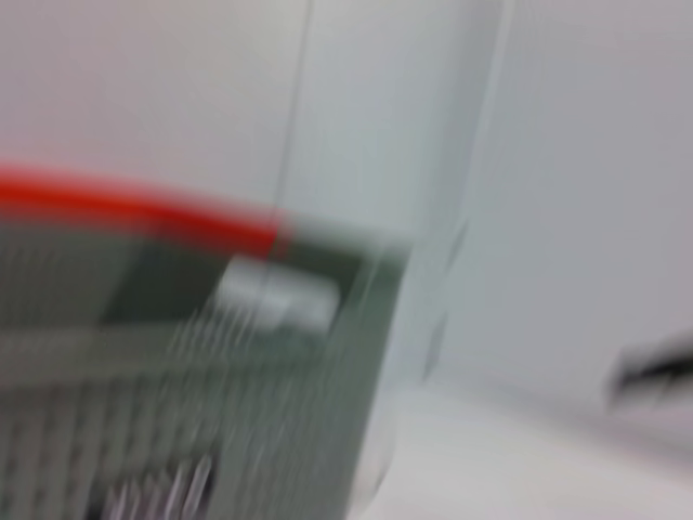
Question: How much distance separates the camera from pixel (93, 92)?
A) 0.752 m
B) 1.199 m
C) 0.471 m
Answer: C

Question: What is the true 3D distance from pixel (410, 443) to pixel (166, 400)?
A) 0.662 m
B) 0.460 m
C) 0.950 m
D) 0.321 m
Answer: B

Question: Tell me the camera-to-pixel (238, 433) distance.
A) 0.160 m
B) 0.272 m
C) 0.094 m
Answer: B

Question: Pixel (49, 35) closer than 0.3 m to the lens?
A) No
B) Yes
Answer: A

